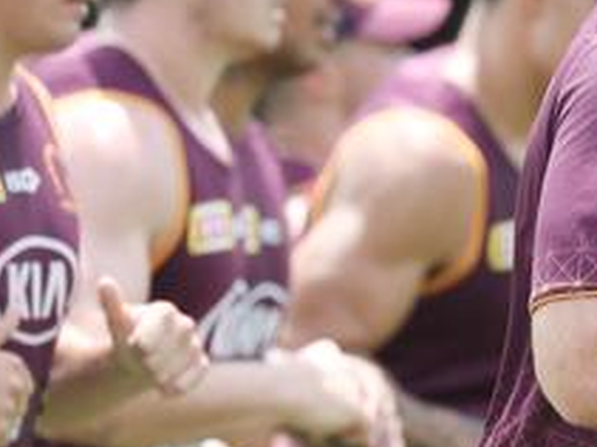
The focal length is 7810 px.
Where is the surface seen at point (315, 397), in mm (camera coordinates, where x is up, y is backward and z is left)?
(-345, -15497, -34)

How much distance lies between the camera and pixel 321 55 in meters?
18.2

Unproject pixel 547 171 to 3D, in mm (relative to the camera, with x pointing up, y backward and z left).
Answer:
(75, -11252, -359)

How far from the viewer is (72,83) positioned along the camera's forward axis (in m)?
16.1

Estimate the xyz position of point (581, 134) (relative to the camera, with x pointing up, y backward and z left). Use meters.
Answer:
(0.13, -11.08, -0.40)

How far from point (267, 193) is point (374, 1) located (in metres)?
7.85

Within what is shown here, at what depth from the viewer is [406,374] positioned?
17876 mm

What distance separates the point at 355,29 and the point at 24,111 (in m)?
10.3

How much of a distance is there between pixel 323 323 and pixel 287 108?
21.4 ft

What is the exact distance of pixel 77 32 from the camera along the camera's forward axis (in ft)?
48.1

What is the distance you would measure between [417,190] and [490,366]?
501mm

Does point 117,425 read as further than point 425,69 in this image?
No

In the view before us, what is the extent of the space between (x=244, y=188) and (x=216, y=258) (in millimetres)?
689

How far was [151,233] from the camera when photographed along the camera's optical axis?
15792 millimetres

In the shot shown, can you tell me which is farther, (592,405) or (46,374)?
(46,374)

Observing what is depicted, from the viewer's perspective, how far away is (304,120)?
79.6 ft

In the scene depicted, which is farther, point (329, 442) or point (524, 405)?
point (329, 442)

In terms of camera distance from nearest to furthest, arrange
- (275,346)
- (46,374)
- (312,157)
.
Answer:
(46,374) → (275,346) → (312,157)

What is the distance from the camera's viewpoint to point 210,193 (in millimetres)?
16195

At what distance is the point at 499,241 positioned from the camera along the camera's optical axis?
17682mm

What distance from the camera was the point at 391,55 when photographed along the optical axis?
991 inches

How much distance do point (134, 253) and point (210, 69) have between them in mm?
1186

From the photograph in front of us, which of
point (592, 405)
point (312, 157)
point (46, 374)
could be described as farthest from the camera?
point (312, 157)
